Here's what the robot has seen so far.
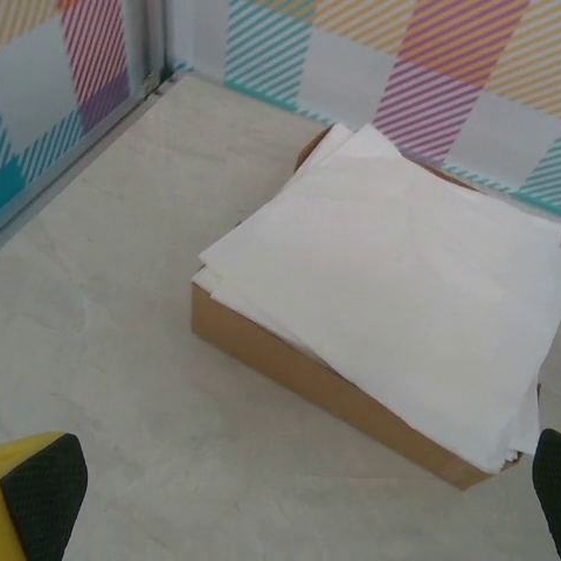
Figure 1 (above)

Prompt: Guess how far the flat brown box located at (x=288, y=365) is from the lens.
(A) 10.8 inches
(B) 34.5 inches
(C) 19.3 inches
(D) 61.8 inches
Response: A

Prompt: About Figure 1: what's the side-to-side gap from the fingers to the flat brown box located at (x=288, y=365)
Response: 0.4 inches left

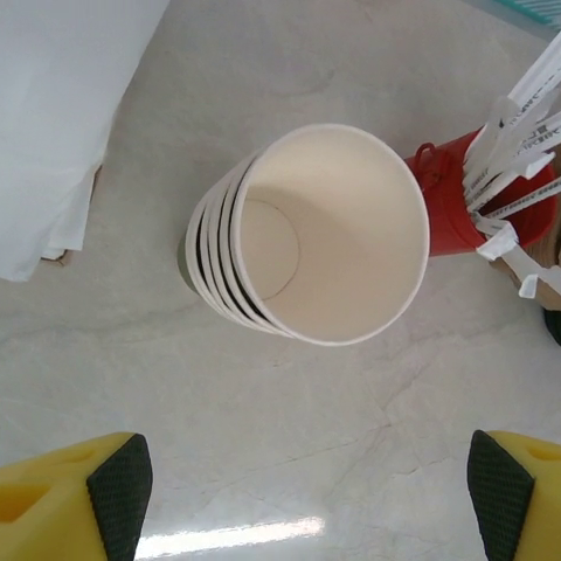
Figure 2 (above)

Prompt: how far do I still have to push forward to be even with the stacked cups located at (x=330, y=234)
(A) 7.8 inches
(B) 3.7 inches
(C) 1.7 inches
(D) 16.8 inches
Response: A

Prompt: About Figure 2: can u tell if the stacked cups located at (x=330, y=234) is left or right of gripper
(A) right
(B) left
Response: A

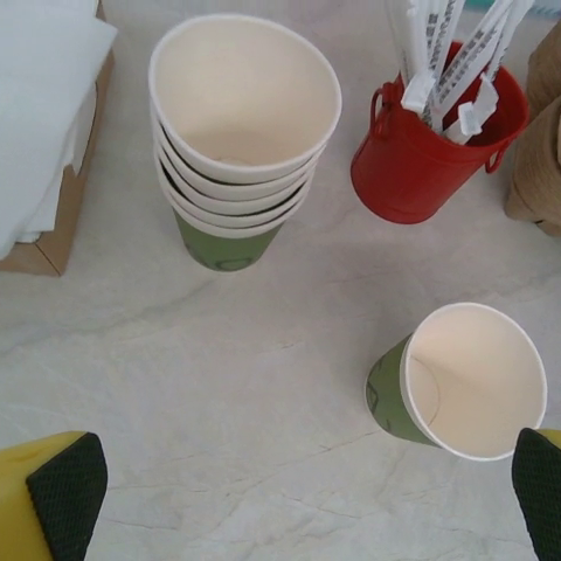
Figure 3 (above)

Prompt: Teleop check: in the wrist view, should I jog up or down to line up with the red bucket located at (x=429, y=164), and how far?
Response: 0.2 inches up

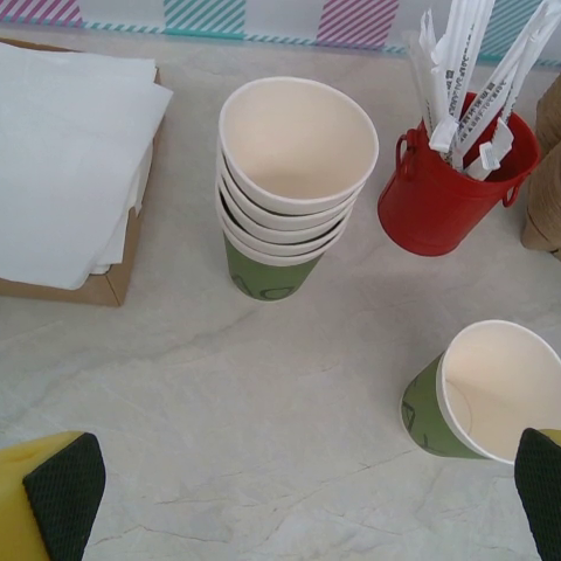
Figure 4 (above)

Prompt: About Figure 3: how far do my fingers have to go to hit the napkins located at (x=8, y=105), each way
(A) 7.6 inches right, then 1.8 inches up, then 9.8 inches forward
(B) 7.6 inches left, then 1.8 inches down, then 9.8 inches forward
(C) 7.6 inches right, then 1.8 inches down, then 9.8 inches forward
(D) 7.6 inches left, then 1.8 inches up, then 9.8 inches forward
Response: D

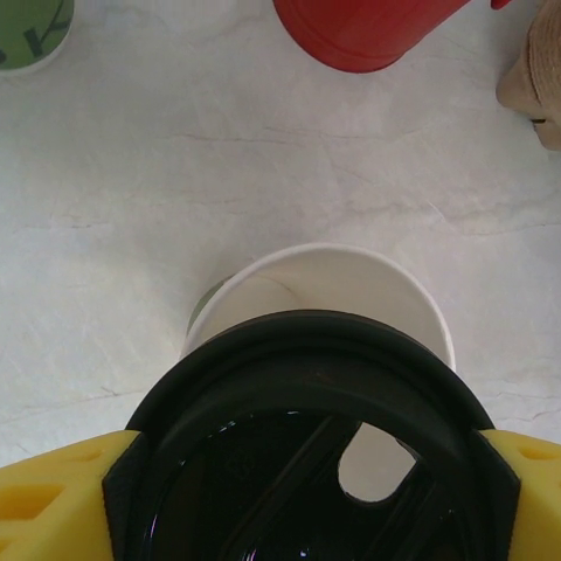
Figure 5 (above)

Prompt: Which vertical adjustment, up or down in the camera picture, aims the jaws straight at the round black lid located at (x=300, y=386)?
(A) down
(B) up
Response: B

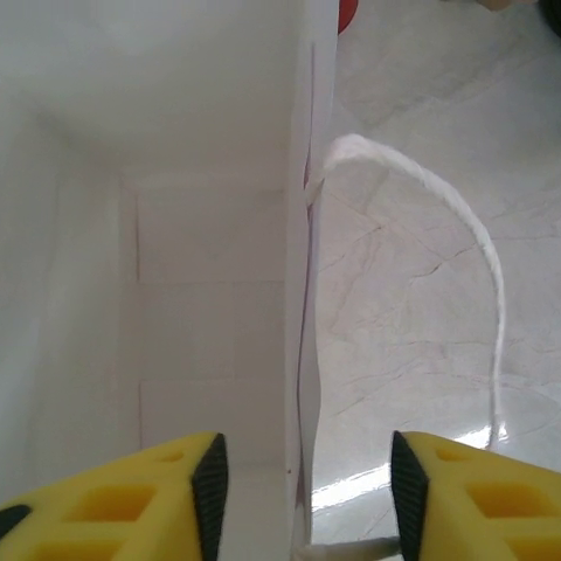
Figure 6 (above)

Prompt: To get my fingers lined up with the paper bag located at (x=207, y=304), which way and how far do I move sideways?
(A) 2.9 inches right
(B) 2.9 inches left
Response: B

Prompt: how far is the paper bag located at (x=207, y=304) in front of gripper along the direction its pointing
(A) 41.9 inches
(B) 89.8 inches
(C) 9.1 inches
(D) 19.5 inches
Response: C

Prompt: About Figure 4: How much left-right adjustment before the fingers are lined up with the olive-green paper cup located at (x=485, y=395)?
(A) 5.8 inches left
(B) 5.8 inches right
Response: B

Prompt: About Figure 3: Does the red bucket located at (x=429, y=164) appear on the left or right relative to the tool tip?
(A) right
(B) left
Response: A

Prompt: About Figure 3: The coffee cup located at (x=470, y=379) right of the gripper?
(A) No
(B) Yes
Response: B

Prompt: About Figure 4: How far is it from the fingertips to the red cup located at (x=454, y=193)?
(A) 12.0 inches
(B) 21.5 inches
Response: A

